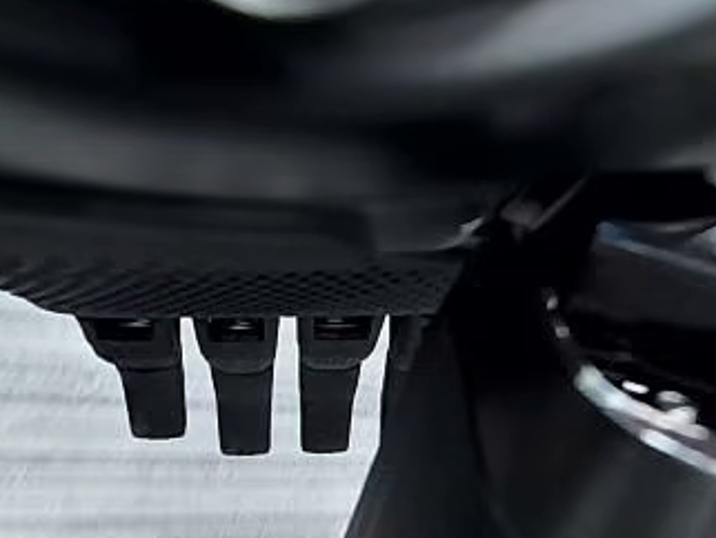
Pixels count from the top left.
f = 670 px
How do pixel column 83, row 441 and pixel column 12, row 207 compare, which is closer to the camera?
A: pixel column 83, row 441
B: pixel column 12, row 207
B

how about pixel column 176, row 401, is it farther than 10cm from the camera
A: Yes
B: No
A

Pixel column 223, row 303 or pixel column 648, row 232, which one's closer?
A: pixel column 223, row 303
B: pixel column 648, row 232
B

Find the distance between pixel column 50, row 274 and the camera.
A: 8cm
B: 4cm
C: 17cm
D: 2cm
A

Please tell me the depth of pixel column 141, row 96 as seen from the camera.
A: 3cm
B: 6cm
C: 1cm
B

